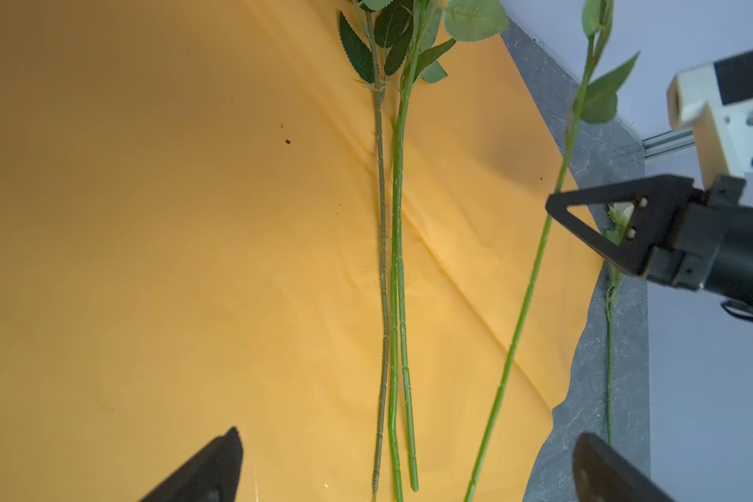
After a vertical cut through the gripper's center, which piece, right or left, should I keep to hold on to the stem seen at 476,474?
1: left 2: right

2

Suppose the stem seen at 476,474 was the goal and the gripper had been traveling to the right as the camera sees it. Has it overshot or stopped short?
1: overshot 2: stopped short

2

